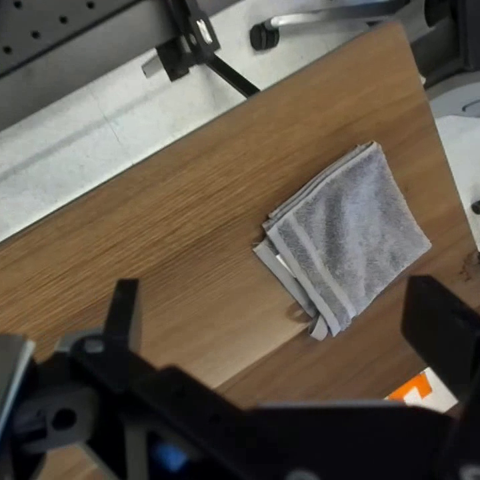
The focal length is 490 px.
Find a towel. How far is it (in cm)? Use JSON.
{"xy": [352, 233], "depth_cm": 61.6}
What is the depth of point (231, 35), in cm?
128.2
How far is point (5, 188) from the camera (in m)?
1.235
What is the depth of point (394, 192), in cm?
63.3
